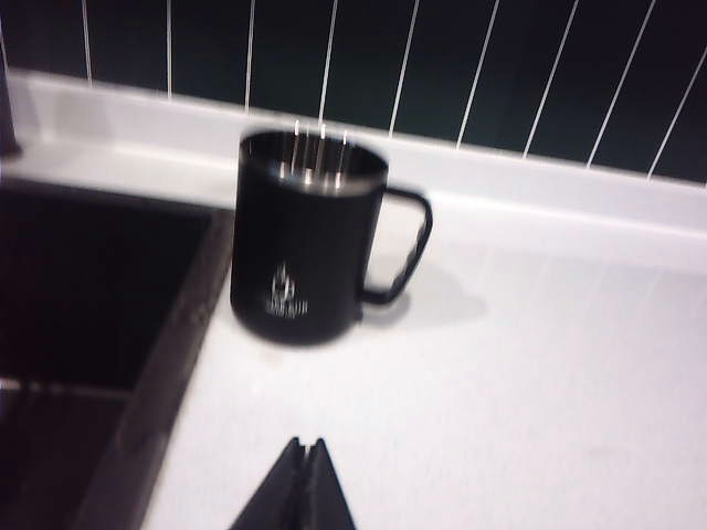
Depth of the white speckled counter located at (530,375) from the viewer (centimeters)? 32.2cm
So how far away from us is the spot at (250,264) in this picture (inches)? 11.1in
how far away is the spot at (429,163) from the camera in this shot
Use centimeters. 55.2cm
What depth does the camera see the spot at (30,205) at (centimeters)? 39.9cm
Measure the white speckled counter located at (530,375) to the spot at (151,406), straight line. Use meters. 0.224m
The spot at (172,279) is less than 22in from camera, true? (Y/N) Y
